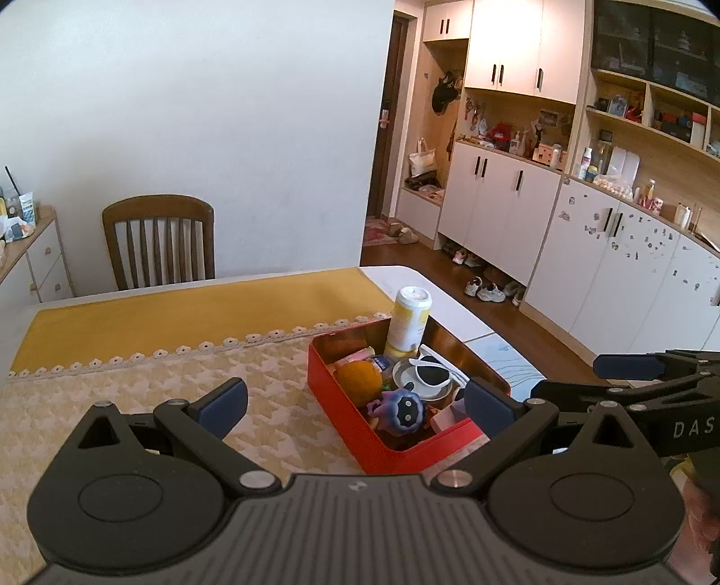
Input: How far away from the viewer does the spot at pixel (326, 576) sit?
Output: ~1.3 in.
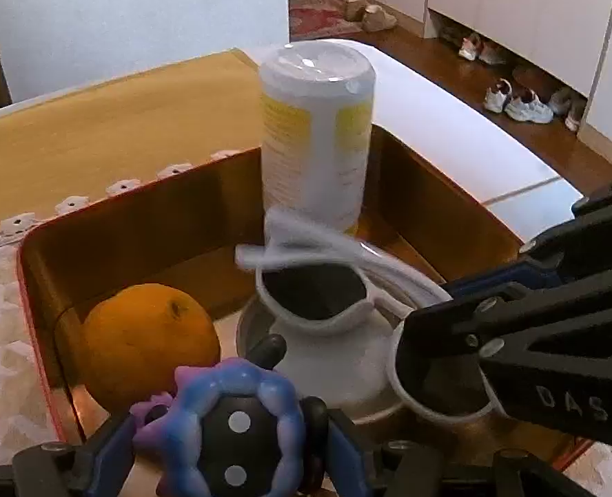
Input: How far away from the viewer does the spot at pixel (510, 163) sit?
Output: ~14.0 in.
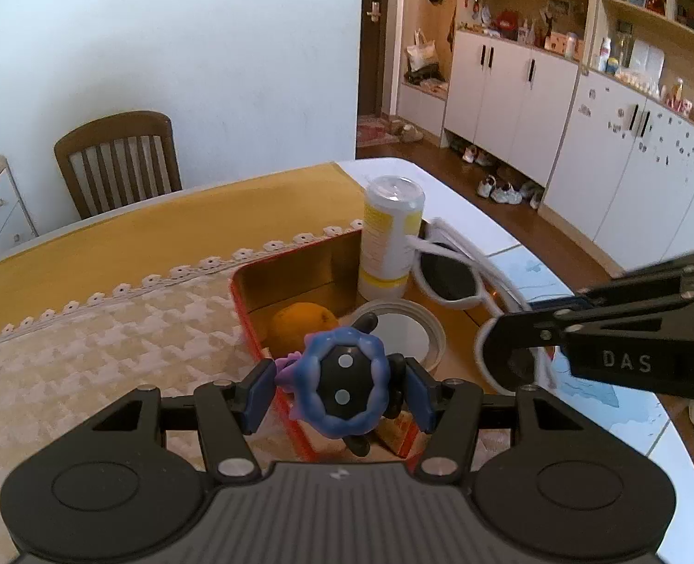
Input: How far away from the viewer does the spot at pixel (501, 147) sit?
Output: ~77.6 in.
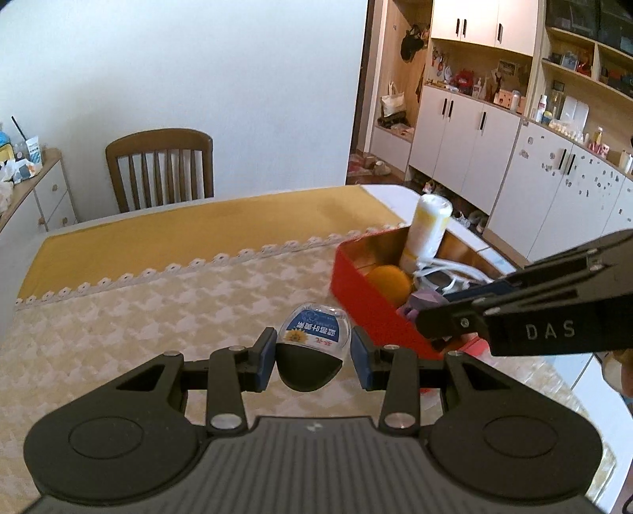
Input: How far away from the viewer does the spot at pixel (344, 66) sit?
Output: ~42.5 in.
